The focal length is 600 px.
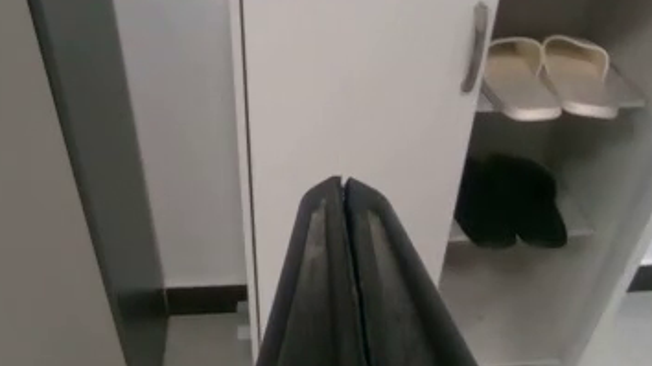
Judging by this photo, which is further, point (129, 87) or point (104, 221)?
point (129, 87)

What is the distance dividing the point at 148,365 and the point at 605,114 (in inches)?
26.71

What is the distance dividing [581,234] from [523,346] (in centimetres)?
19.9

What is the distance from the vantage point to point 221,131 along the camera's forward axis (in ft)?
2.92

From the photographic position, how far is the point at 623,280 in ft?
2.50

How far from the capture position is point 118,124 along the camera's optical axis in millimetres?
748

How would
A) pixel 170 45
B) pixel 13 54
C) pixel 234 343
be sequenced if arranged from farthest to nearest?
1. pixel 234 343
2. pixel 170 45
3. pixel 13 54

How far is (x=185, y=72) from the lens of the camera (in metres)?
0.83

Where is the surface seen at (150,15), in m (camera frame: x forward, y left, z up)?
(0.783, 0.227, 0.213)

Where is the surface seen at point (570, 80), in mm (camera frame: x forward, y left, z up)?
(713, -273, 115)

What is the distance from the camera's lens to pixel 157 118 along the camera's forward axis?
0.86 m

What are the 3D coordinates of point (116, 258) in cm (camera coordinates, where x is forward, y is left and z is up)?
(72.0, 25.5, -9.2)

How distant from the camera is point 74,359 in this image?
0.76 meters

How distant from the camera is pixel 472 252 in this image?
1042 millimetres

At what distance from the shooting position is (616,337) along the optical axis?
1.07 m

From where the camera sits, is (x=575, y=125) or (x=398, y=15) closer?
(x=398, y=15)

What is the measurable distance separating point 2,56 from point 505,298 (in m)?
0.78

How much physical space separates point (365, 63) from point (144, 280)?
1.601 feet

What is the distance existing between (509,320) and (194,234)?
51.8cm

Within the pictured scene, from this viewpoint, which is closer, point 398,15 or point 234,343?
point 398,15

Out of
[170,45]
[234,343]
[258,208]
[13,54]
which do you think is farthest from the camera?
[234,343]

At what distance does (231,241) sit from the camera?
101.2cm

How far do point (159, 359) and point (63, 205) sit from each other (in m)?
0.42
